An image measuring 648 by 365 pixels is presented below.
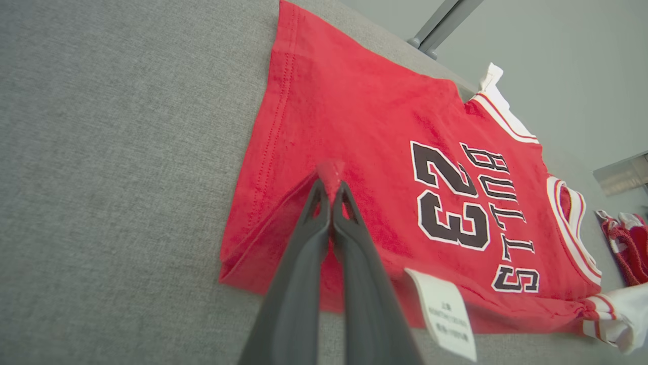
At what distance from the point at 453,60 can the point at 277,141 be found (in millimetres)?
779

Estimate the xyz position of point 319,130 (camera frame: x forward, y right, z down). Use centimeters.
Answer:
(19.2, -0.4, -3.5)

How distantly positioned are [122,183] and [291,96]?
12.4 centimetres

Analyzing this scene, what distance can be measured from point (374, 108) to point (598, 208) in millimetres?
514

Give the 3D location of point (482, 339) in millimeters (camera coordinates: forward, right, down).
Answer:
(189, 124, 130)

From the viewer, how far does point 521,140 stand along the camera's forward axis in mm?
347

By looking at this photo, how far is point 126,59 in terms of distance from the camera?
15.3 cm

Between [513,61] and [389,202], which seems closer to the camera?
[389,202]

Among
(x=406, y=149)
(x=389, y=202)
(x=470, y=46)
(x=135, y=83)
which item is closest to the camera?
(x=135, y=83)

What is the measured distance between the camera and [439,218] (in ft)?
0.705

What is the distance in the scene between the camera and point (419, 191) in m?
0.217

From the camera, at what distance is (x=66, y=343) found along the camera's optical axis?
9.7cm

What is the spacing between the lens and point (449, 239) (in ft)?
0.690

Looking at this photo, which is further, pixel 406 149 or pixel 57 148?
pixel 406 149

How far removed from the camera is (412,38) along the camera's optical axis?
2.291 feet

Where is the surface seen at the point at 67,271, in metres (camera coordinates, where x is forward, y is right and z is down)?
(0.105, -0.116, 0.043)

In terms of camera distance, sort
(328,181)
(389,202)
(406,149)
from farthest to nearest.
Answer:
(406,149)
(389,202)
(328,181)

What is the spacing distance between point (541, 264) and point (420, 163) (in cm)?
17.4

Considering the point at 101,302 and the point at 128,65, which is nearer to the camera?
the point at 101,302

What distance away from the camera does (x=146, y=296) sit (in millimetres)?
114

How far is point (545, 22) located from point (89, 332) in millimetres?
978

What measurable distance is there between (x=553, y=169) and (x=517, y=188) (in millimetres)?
176

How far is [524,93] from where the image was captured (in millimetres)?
802
